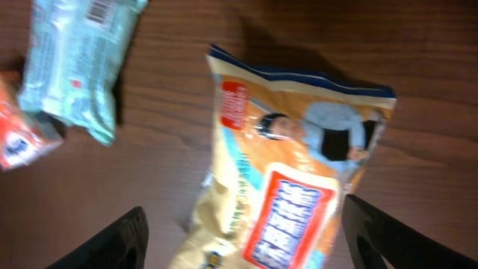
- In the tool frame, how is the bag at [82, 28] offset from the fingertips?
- Left 11.1 centimetres; up 6.8 centimetres; forward 11.4 centimetres.
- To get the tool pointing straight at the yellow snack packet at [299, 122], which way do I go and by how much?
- Right 3.7 centimetres; up 1.8 centimetres.
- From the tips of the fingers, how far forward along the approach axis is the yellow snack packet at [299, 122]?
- 6.2 centimetres.
